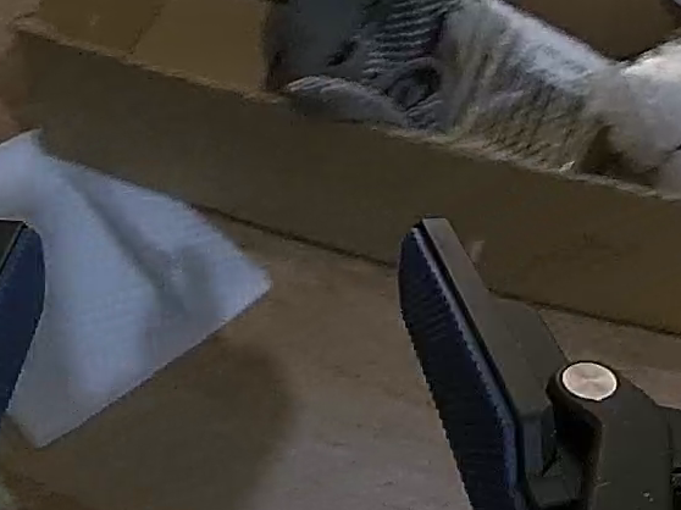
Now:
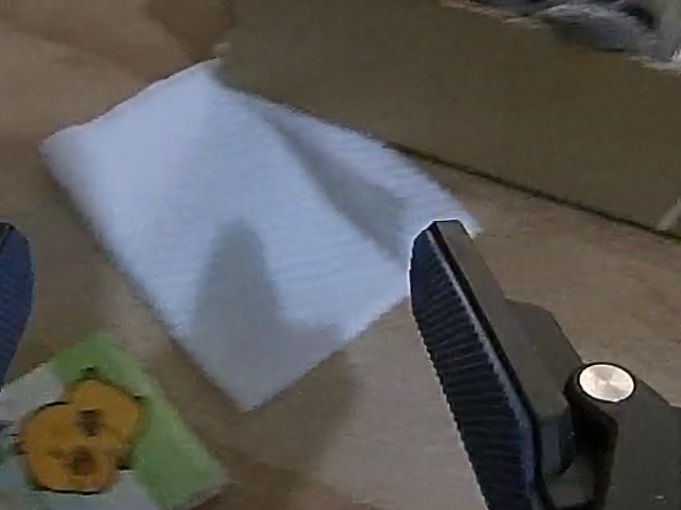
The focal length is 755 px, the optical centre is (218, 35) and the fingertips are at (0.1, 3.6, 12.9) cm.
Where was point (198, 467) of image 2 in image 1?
out of view
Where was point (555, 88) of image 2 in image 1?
[309, 156]
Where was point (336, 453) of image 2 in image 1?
[123, 487]
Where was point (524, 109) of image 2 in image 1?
[291, 174]
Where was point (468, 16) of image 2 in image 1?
[216, 93]
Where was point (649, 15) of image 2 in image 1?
[437, 74]
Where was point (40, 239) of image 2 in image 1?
out of view
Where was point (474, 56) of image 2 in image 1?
[238, 128]
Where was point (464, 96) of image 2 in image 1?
[236, 163]
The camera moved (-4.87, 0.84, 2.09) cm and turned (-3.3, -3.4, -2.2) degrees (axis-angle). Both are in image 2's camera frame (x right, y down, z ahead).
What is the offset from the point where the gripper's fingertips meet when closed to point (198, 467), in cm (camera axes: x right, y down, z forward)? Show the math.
Same point in image 1: out of view, so can't triangulate
Depth by eye ≈ 13.9 cm
Right of the camera ≈ -0.4 cm
Down from the camera ≈ 9.0 cm
Offset = (right, down, depth) - fingertips = (-0.4, 9.0, 13.9) - (0.1, 3.6, 12.9) = (-0.5, 5.4, 1.0) cm
Between the fingers? no
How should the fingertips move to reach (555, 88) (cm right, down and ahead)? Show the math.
Same point in image 1: (309, 156)
Lens distortion: too large to triangulate
Depth by eye ≈ 17.3 cm
Right of the camera ≈ 8.3 cm
Down from the camera ≈ 1.3 cm
Offset = (right, down, depth) - fingertips = (8.3, 1.3, 17.3) - (0.1, 3.6, 12.9) = (8.2, -2.3, 4.4) cm
Between the fingers? no
